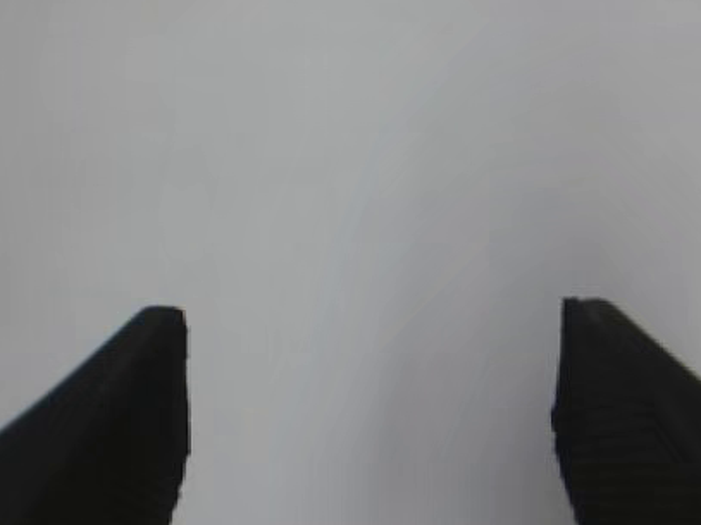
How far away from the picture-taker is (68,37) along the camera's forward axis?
41.1 centimetres

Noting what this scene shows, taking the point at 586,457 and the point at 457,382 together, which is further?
the point at 457,382

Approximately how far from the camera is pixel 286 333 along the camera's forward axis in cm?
35.3

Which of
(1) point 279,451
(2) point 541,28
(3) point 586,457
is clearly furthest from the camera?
(2) point 541,28

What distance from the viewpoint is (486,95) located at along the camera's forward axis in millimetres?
388

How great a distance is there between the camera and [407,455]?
0.332 meters

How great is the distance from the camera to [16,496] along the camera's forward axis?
77mm

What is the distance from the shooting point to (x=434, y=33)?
40.1 centimetres

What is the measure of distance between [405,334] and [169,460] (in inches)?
9.46

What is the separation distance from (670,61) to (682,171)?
5.9 cm

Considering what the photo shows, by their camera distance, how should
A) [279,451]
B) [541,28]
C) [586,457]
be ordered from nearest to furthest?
[586,457]
[279,451]
[541,28]

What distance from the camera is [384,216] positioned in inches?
14.51

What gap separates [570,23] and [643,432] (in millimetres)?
345

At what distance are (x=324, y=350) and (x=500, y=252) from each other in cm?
8.5

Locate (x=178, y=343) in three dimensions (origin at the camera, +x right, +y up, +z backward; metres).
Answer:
(-0.023, -0.011, -0.115)

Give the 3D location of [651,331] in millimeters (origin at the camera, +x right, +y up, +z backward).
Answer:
(122, -28, -344)

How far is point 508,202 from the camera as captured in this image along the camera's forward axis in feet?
1.206

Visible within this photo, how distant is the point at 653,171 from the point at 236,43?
0.669ft

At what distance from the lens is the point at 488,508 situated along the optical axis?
32.4 centimetres

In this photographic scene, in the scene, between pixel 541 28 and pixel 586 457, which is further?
pixel 541 28

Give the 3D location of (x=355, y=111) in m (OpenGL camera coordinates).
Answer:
(0.002, 0.070, -0.388)

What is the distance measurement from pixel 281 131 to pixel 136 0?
0.107 meters
